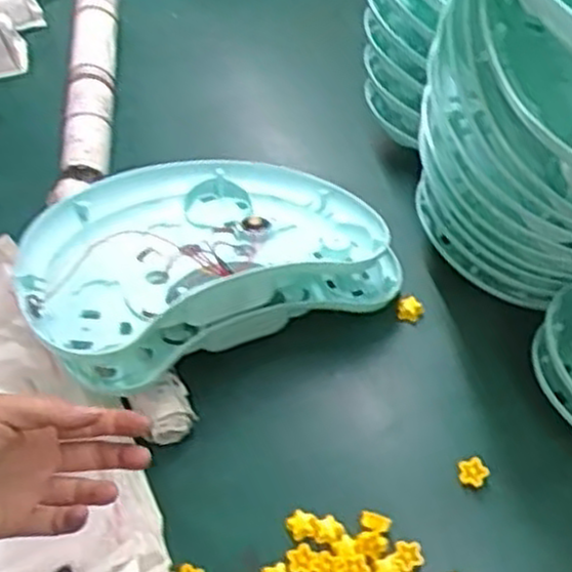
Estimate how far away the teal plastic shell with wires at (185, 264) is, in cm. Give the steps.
Endpoints: (25, 319), (368, 205)
Physical span ≈ 35.8 cm
Span in pixels = sqrt((368 - 25)^2 + (319 - 205)^2) = 361 px
Focal length ≈ 800 px
Distance from the camera = focal length * physical span / span in pixels = 800 * 35.8 / 361 = 79.3 cm
